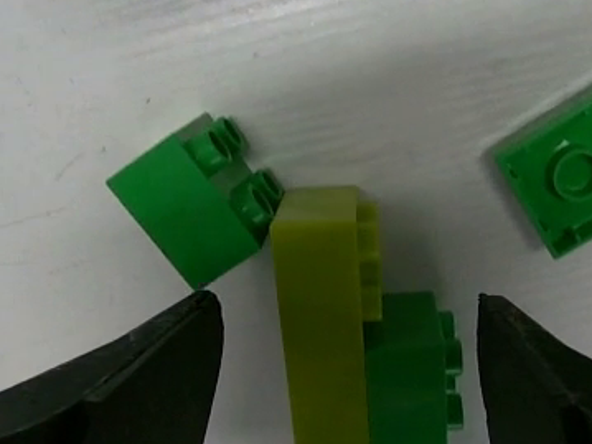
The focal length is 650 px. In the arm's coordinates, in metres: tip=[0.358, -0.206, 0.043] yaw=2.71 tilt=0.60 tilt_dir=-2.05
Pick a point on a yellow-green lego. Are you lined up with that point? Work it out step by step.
Yellow-green lego: at (325, 228)
Spot straight below the gripper: (347, 308)
Error right in the picture ~ -0.005 m
Error up in the picture ~ 0.020 m
Picture right, in the arm's axes = (cos(yaw), sin(yaw)) = (cos(2.71), sin(2.71)) = (-0.908, 0.418)
Picture up, in the arm's axes = (-sin(yaw), cos(yaw)) = (-0.418, -0.908)
Move = error right * picture right + error up * picture up = -0.005 * (-0.908, 0.418) + 0.020 * (-0.418, -0.908) = (-0.004, -0.020) m
Goal = tip + move = (0.358, -0.206) + (-0.004, -0.020) = (0.354, -0.226) m
Distance to move = sqrt((-0.004)**2 + (-0.020)**2) = 0.02040 m
Lined up (within 0.02 m)? 0.02040 >= 0.02, so no
